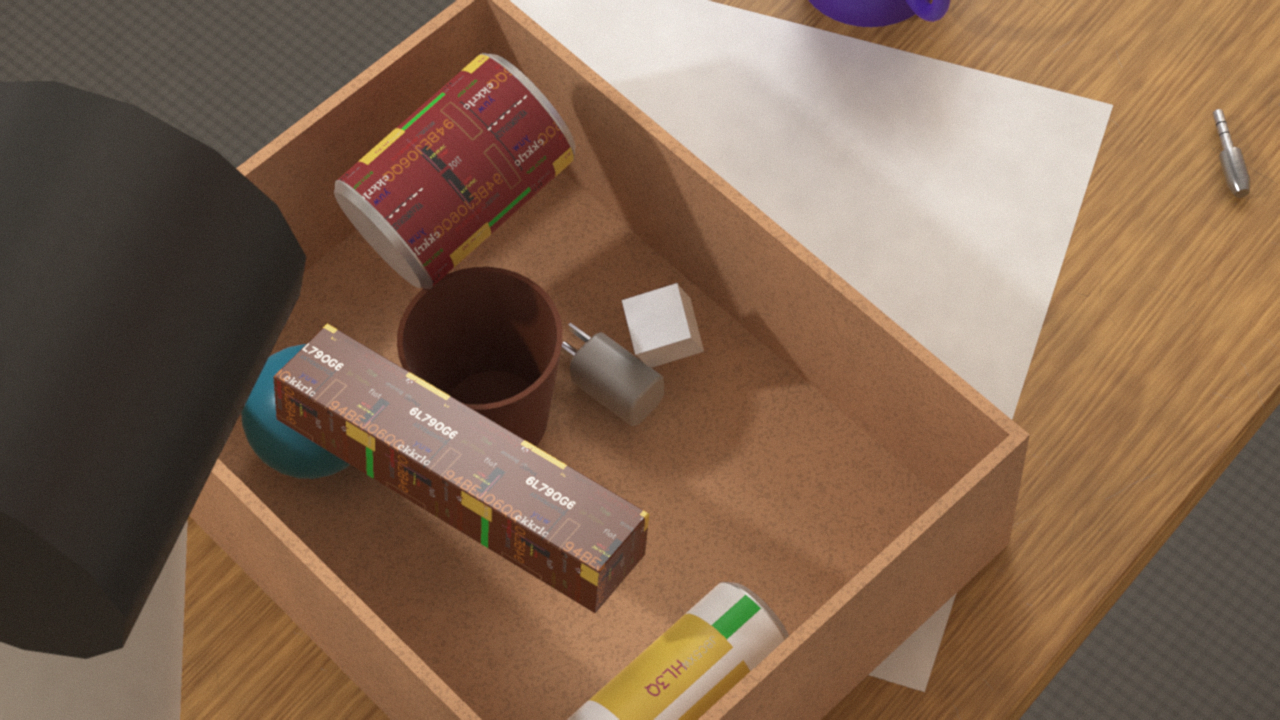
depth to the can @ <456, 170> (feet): 4.6
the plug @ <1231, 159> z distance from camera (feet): 5.1
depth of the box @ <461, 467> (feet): 4.4
